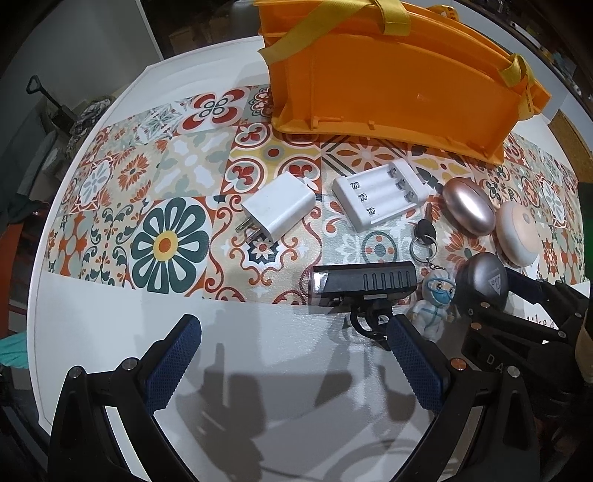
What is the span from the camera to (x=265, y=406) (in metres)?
0.14

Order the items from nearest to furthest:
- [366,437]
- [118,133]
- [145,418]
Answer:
[145,418] < [366,437] < [118,133]

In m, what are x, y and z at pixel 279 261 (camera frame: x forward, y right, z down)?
(0.174, -0.011, 0.007)

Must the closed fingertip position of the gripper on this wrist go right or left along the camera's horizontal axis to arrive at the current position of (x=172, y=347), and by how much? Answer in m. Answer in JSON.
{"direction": "left", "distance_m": 0.051}

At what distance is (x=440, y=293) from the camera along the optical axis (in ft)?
0.43

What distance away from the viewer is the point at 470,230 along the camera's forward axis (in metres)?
0.16

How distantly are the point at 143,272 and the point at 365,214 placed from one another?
199 mm

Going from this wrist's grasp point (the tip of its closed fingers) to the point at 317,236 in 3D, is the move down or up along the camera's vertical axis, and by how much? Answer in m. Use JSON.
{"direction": "up", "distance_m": 0.047}

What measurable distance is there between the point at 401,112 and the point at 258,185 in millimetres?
159

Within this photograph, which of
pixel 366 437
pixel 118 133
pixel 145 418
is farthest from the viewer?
pixel 118 133

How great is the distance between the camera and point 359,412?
0.13 m

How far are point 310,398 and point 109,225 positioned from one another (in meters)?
0.27

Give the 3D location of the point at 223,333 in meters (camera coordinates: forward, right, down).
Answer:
(0.158, -0.053, 0.061)

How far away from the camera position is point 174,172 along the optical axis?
0.21m

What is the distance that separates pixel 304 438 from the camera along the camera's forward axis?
0.13 metres

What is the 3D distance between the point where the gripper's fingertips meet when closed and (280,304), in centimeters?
3.4

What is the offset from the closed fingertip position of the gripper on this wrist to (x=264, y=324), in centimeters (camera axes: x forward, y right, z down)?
(2.9, -2.1, 1.7)

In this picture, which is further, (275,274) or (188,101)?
(188,101)

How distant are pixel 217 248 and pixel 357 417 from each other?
17.3 cm

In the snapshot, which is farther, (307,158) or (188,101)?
(188,101)

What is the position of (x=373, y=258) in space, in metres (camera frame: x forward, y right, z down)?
(0.170, 0.061, 0.005)

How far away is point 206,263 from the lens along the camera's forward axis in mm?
177

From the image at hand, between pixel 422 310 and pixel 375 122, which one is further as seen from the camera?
pixel 375 122

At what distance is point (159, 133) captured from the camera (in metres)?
0.24

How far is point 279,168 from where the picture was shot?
8.02 inches

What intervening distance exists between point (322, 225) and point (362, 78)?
0.13m

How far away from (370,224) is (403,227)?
1.30 inches
